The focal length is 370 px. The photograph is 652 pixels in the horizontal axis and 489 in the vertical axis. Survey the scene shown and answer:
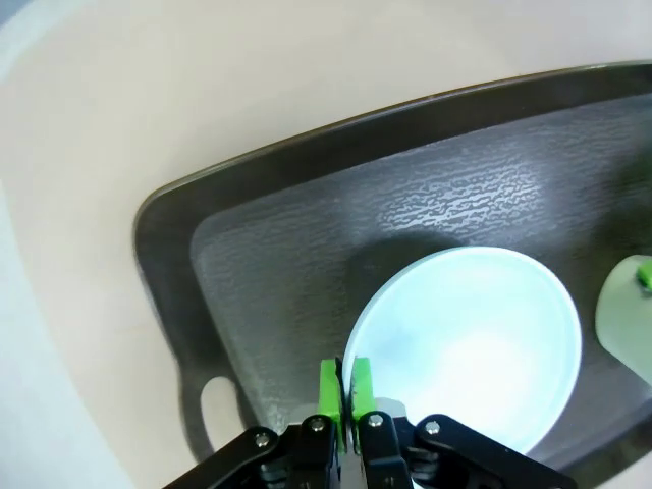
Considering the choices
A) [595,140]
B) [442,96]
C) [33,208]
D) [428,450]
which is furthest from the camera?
[33,208]

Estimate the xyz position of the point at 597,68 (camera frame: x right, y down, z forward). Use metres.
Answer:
(0.138, -0.092, 0.135)

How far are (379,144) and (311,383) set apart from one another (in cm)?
12.9

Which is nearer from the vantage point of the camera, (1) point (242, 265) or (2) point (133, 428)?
(1) point (242, 265)

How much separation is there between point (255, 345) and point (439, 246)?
0.359 ft

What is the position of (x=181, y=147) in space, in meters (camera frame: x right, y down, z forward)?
(-0.075, -0.054, 0.179)

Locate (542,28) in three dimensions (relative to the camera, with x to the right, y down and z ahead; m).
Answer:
(0.124, -0.128, 0.159)

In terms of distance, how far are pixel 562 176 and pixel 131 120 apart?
23.7 centimetres

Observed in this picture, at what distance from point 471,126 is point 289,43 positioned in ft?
0.33

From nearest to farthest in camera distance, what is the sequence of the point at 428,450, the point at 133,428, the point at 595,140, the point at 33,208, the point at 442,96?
the point at 428,450 → the point at 442,96 → the point at 595,140 → the point at 33,208 → the point at 133,428

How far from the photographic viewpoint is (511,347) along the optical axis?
16.3 cm

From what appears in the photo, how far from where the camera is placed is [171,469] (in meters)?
0.22

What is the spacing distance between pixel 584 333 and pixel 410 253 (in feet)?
0.41

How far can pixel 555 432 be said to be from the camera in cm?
19.5

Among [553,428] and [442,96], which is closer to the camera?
[442,96]

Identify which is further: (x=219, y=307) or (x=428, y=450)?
(x=219, y=307)

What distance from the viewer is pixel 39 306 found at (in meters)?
0.20

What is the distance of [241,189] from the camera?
0.17m

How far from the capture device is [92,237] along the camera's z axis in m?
0.19

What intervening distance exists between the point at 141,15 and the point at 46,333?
0.719ft

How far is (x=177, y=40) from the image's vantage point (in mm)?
169

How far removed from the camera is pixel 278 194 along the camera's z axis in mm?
177

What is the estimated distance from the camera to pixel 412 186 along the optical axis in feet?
0.57
